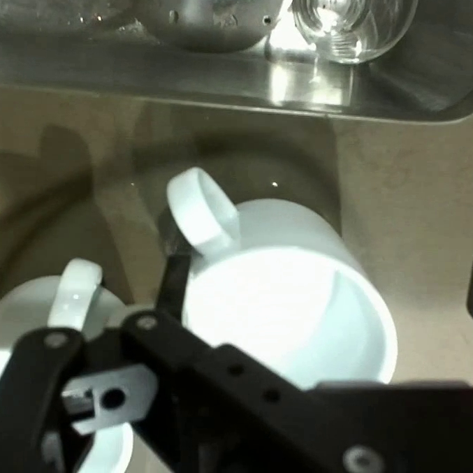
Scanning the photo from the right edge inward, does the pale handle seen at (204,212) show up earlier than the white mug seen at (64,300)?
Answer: Yes.
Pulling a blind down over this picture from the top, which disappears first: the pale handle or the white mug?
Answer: The pale handle.
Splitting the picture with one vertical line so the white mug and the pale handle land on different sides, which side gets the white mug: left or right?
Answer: Left.
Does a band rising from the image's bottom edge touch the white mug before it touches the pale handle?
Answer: Yes.
